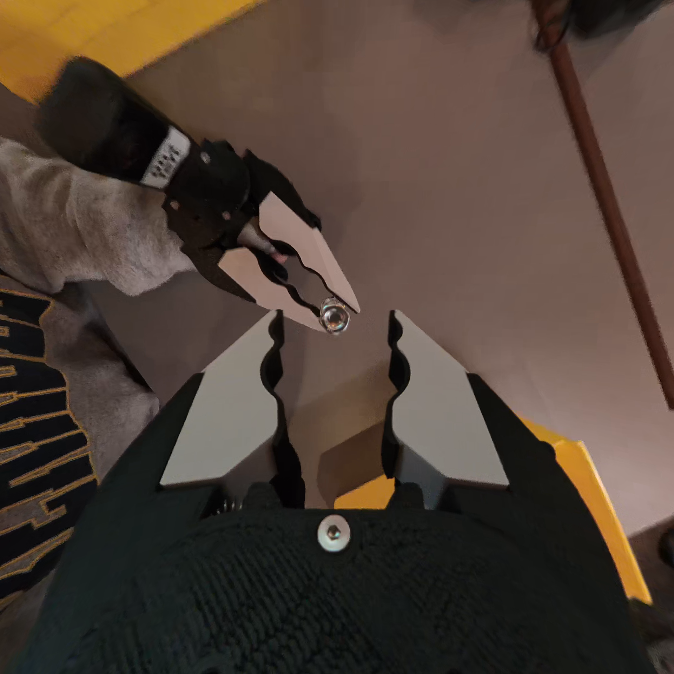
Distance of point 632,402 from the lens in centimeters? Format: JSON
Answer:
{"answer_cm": 37.6}
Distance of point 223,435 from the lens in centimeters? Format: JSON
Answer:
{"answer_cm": 7.3}
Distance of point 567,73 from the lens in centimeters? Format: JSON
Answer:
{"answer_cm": 30.5}
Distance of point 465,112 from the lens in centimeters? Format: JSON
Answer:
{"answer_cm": 31.1}
